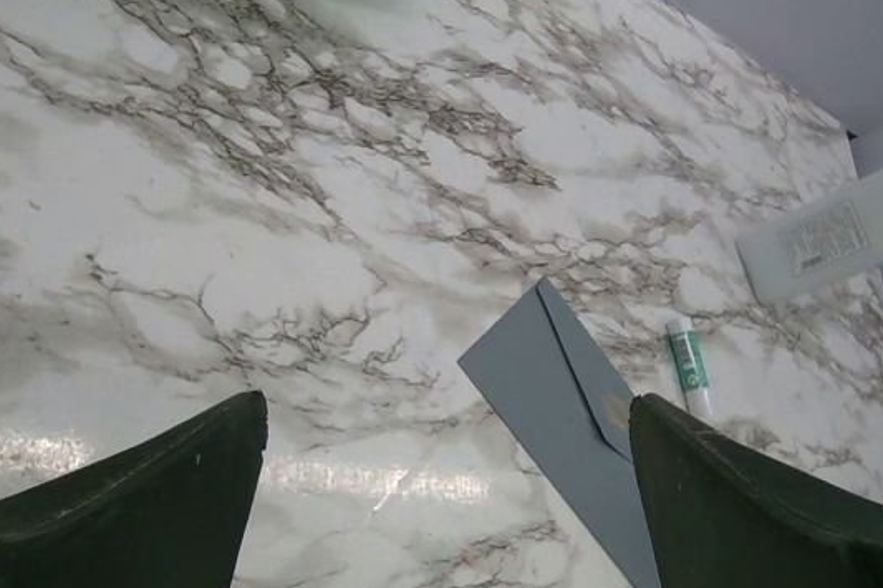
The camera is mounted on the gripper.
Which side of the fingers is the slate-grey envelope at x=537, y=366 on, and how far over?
right by 5.1 cm
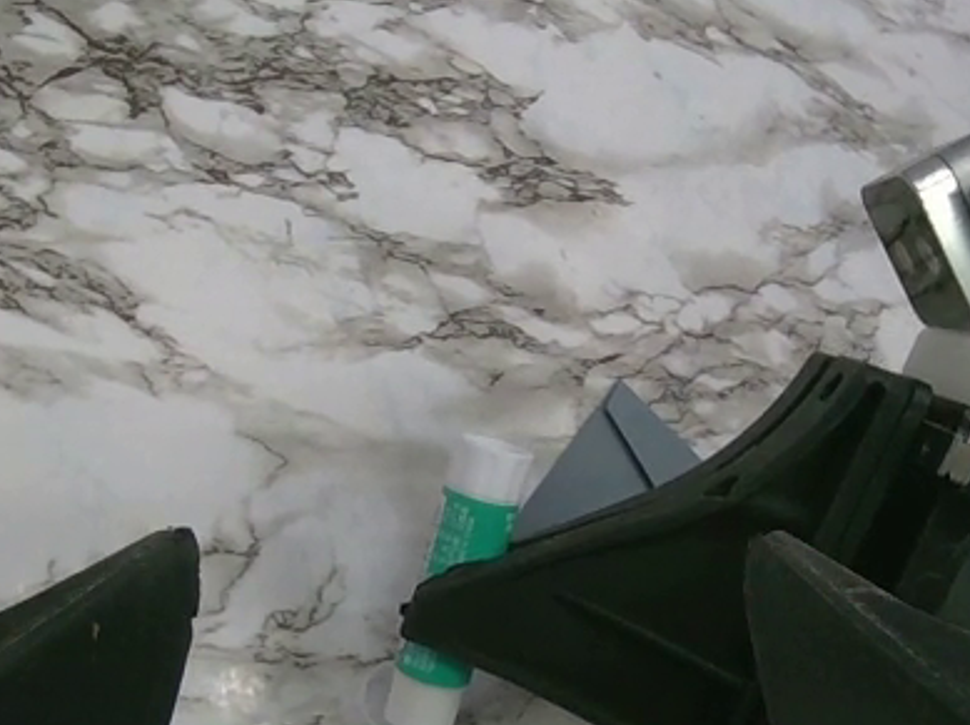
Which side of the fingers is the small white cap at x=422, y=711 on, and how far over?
left by 1.5 cm
